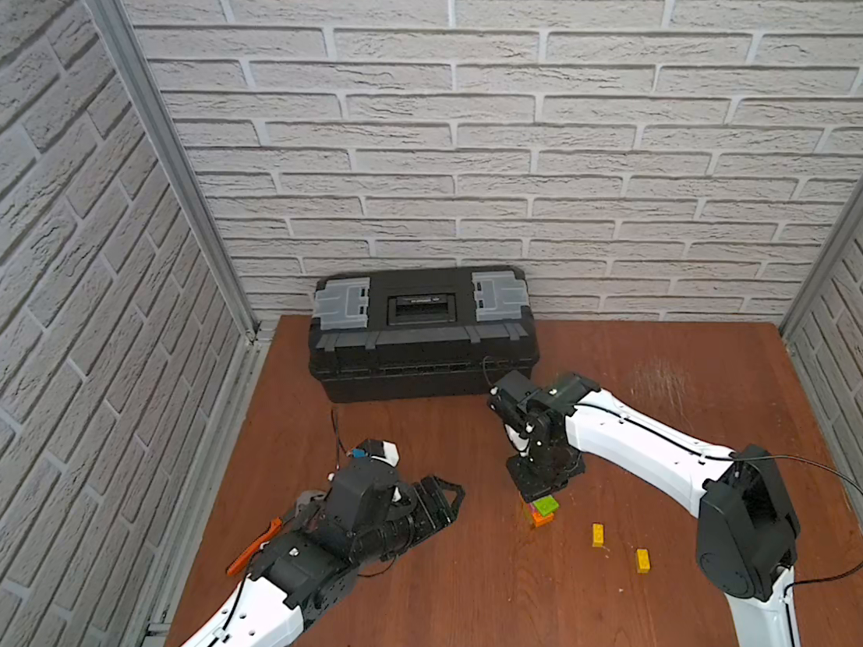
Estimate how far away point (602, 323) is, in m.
1.237
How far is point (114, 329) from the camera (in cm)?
81.9
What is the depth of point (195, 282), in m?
1.052
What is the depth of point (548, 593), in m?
0.879
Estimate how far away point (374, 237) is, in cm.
109.9
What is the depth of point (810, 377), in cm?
120.5
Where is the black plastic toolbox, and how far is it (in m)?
(465, 331), 0.986 m
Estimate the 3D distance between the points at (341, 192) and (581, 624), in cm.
83.4
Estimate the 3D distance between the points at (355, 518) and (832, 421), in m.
0.977
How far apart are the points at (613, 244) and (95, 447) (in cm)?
92.8
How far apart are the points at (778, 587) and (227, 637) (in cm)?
52.0
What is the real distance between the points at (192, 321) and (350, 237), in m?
0.330
